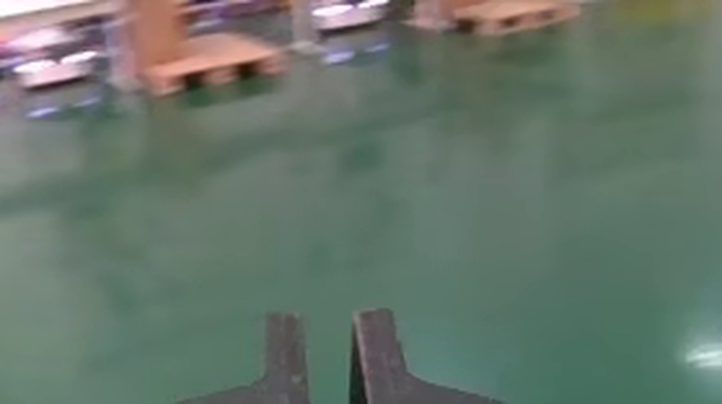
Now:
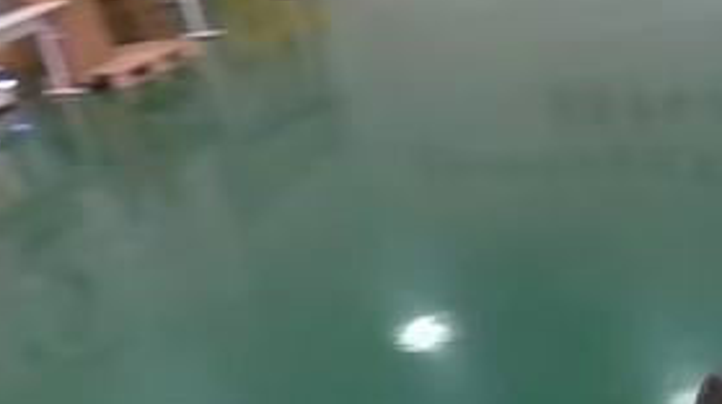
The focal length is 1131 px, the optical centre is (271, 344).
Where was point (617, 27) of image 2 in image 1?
out of view
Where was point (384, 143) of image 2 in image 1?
out of view
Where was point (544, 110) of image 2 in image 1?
out of view
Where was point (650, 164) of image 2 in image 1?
out of view
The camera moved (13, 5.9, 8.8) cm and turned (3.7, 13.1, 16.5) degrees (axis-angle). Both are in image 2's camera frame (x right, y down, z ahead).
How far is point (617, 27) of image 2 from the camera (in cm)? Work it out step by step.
Same point in image 1: out of view, so can't triangulate
Depth ≈ 504.2 cm
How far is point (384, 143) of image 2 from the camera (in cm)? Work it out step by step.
Same point in image 1: out of view, so can't triangulate
Depth ≈ 450.6 cm
